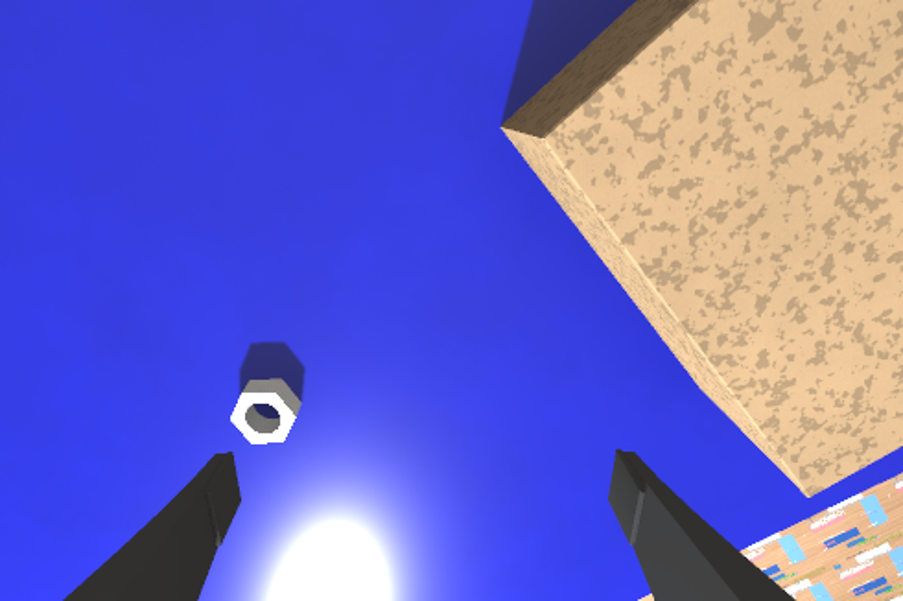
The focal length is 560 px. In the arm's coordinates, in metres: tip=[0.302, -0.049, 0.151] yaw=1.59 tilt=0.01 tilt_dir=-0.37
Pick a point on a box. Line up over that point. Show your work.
Box: at (798, 179)
Where the gripper would land: (422, 265)
Offset right in the image ≈ 0.118 m
Offset up in the image ≈ 0.051 m
Image right, in the arm's axes = (cos(yaw), sin(yaw)) = (cos(1.59), sin(1.59)) = (-0.019, 1.000)
Image up, in the arm's axes = (-sin(yaw), cos(yaw)) = (-1.000, -0.019)
Move = offset right × image right + offset up × image up = 0.118 × (-0.019, 1.000) + 0.051 × (-1.000, -0.019) = (-0.053, 0.117) m
Target = tip + move = (0.302, -0.049) + (-0.053, 0.117) = (0.249, 0.068) m
Distance to move = √((-0.053)² + 0.117²) = 0.128 m
Lined up to begin with (within 0.02 m)? 0.128 ≥ 0.02, so no
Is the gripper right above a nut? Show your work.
Nut: at (264, 424)
Where the gripper would land: (422, 265)
Offset right in the image ≈ -0.092 m
Offset up in the image ≈ -0.091 m
Image right, in the arm's axes = (cos(yaw), sin(yaw)) = (cos(1.59), sin(1.59)) = (-0.019, 1.000)
Image up, in the arm's axes = (-sin(yaw), cos(yaw)) = (-1.000, -0.019)
Move = offset right × image right + offset up × image up = -0.092 × (-0.019, 1.000) + (-0.091) × (-1.000, -0.019) = (0.093, -0.090) m
Target = tip + move = (0.302, -0.049) + (0.093, -0.090) = (0.395, -0.139) m
Distance to move = √(0.093² + (-0.090)²) = 0.129 m
Lined up (within 0.02 m)? 0.129 ≥ 0.02, so no
